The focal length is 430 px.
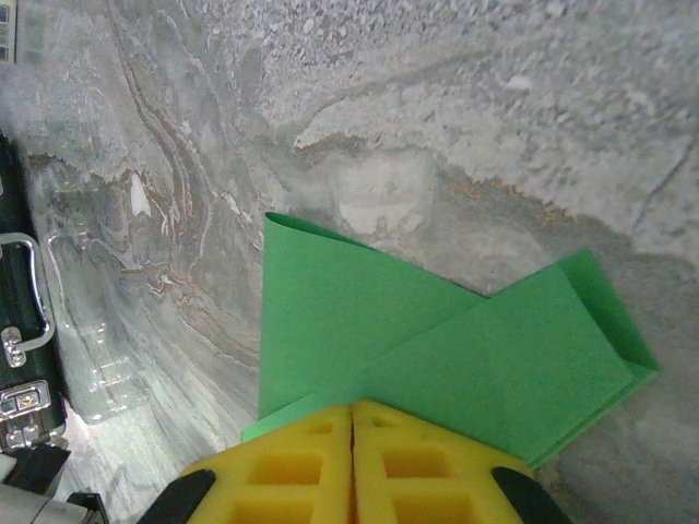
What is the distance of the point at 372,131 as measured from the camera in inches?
3.13

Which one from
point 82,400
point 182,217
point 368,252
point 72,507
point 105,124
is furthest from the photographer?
point 82,400

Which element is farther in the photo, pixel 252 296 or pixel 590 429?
pixel 252 296

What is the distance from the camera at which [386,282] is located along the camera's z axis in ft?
0.271

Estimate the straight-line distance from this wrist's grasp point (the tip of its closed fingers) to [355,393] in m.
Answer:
0.007

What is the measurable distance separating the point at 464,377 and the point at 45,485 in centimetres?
11.0

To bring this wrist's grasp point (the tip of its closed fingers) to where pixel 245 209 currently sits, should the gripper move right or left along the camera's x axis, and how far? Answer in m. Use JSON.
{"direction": "left", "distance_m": 0.030}

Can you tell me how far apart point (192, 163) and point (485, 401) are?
0.365 feet

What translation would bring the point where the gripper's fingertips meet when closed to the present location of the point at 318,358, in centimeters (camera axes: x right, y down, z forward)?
(-0.9, -1.3, 0.8)

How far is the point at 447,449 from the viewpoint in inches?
2.75

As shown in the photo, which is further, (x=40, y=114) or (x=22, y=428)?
(x=22, y=428)

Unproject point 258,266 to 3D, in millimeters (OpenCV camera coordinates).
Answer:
(-25, 1, 117)

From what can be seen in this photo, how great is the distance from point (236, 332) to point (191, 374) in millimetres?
49

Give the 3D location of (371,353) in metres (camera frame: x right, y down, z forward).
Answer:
(0.004, 0.019, 0.088)

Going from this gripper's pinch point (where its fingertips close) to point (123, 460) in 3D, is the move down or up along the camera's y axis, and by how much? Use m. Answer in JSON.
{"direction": "down", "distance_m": 0.099}

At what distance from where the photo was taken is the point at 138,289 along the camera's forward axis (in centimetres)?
19.8

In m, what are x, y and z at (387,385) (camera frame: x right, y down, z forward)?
(0.007, 0.025, 0.086)

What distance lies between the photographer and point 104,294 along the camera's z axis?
0.245 metres

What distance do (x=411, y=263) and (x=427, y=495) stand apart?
38 mm

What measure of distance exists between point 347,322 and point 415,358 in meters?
0.018

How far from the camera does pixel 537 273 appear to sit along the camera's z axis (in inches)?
2.40

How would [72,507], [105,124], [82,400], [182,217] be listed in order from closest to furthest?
[72,507] → [182,217] → [105,124] → [82,400]

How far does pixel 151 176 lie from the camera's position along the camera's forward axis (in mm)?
162

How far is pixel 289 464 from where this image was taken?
7.2 centimetres

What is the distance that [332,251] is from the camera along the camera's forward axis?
0.299 feet

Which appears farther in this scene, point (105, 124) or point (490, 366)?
point (105, 124)
